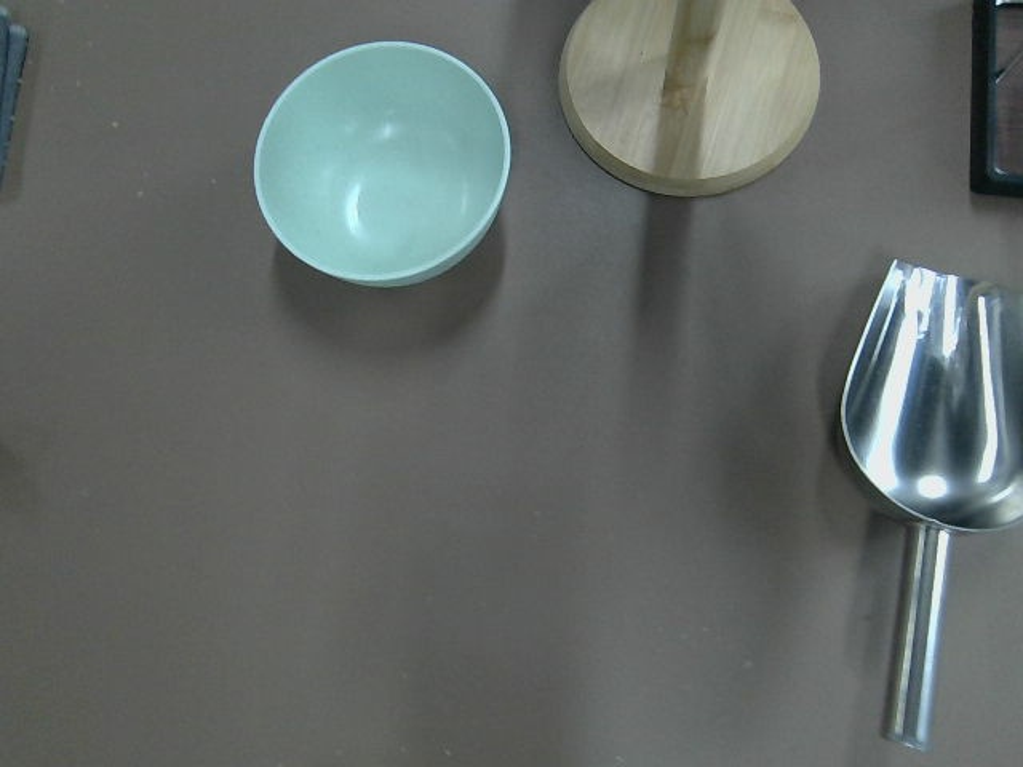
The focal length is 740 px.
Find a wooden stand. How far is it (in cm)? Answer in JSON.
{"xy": [689, 80], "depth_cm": 42.3}
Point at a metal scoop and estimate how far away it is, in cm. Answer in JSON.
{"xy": [935, 416], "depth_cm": 36.3}
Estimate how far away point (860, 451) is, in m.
0.349
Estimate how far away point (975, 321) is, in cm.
37.7
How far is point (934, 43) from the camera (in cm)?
43.1
